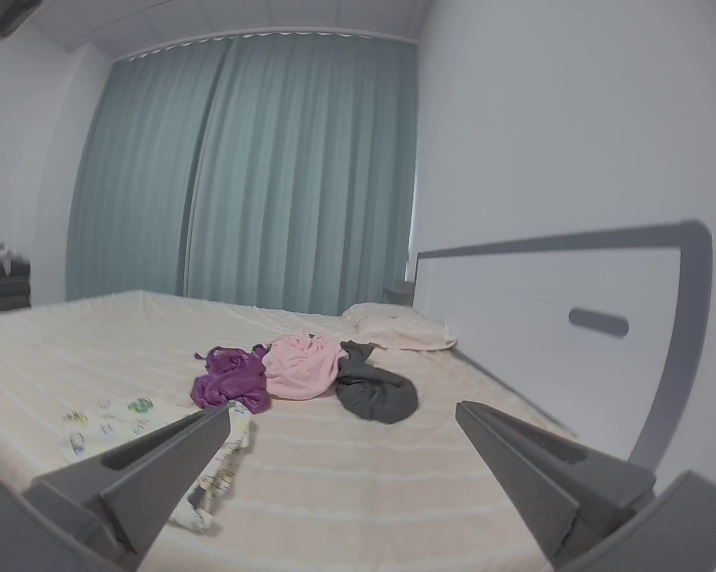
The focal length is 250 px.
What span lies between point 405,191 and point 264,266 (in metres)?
1.239

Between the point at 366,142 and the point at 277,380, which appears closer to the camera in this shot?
the point at 277,380

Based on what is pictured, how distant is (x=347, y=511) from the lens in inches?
10.34

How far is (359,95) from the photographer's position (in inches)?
70.47

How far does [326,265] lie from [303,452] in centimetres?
153.5

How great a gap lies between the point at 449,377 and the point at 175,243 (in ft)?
6.819

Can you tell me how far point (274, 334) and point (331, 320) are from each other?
1.438 ft

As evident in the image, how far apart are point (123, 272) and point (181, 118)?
1463 mm

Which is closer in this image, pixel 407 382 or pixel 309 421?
pixel 309 421

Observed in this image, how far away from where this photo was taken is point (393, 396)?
1.735 feet

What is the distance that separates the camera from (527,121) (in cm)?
64.5

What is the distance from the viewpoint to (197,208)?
5.536ft

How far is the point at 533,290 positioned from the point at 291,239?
1.568m

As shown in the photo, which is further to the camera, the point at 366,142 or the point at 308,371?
the point at 366,142

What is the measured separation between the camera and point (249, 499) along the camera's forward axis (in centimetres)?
24.9

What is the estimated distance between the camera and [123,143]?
153.8 cm

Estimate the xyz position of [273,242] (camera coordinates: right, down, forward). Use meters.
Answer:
(-0.627, -0.324, 1.776)

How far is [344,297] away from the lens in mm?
1920

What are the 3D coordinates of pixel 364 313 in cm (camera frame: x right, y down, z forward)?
(3.5, 14.0, 128.0)

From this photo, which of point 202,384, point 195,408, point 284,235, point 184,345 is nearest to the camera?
point 195,408

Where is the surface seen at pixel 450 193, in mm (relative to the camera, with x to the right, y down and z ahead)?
(501, -491, 1256)

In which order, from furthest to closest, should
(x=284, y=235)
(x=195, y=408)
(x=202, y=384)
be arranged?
1. (x=284, y=235)
2. (x=202, y=384)
3. (x=195, y=408)

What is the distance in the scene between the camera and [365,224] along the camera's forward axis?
1.882 metres
